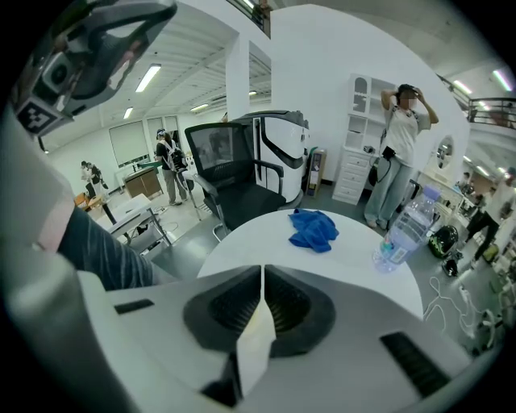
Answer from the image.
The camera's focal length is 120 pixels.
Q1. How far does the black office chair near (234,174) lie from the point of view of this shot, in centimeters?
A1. 98.3 cm

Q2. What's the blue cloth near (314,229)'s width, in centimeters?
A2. 10.5 cm

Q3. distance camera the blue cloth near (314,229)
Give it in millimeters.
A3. 262 mm

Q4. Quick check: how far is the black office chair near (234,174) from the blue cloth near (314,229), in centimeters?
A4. 86.3 cm

